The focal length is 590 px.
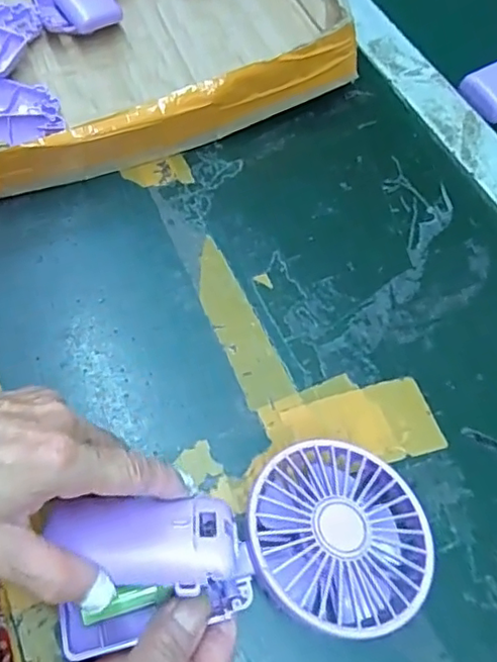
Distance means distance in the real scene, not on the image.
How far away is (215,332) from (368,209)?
0.151 meters

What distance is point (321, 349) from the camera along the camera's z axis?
40.5 cm

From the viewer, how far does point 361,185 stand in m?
0.458

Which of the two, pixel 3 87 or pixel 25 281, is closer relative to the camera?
pixel 25 281

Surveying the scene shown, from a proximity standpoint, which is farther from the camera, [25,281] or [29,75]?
[29,75]

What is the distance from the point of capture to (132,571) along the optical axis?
0.286 m

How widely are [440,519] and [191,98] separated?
299 mm

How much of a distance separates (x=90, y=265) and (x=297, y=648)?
9.93 inches

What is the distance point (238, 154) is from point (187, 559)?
0.965 ft

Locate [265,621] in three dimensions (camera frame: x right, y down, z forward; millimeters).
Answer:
(4, 145, 343)

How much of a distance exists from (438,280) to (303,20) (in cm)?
24.9

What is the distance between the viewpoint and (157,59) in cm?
47.3

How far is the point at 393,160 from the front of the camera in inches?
18.46

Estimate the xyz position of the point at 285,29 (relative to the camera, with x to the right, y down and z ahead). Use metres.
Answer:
(0.031, -0.264, 0.490)

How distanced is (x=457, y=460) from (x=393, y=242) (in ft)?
0.481

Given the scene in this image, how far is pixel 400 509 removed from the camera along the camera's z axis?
0.334m

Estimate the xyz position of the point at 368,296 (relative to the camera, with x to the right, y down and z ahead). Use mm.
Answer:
(76, -29, 423)

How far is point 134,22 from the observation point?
491 millimetres

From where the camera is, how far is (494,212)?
18.11 inches

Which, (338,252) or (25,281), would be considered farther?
(338,252)

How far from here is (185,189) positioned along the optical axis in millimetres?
436
